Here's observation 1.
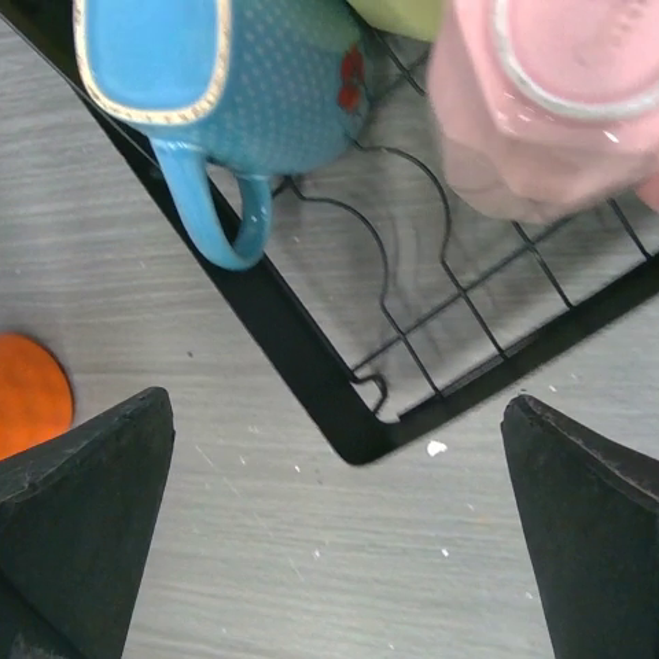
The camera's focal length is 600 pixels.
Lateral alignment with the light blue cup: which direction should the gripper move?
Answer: left
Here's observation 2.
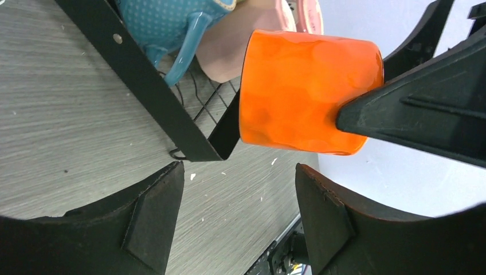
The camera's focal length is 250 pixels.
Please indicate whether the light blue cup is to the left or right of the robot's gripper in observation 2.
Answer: left
